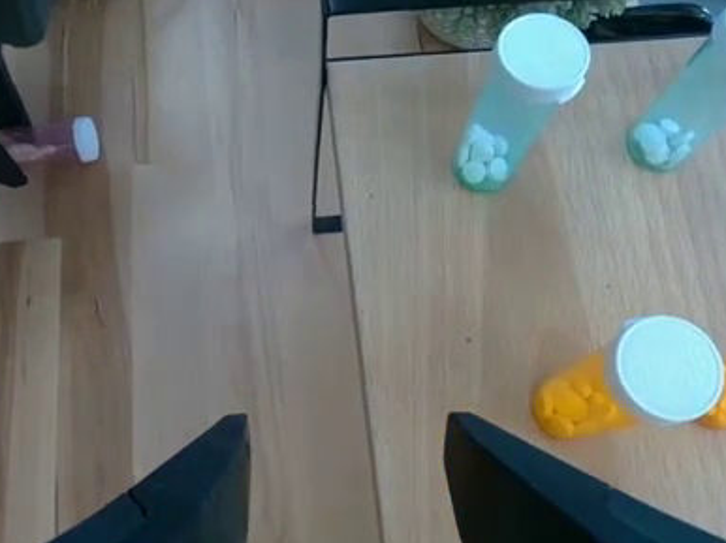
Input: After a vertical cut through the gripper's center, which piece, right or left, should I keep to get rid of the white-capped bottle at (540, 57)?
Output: left
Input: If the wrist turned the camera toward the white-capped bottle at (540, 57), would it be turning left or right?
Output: right
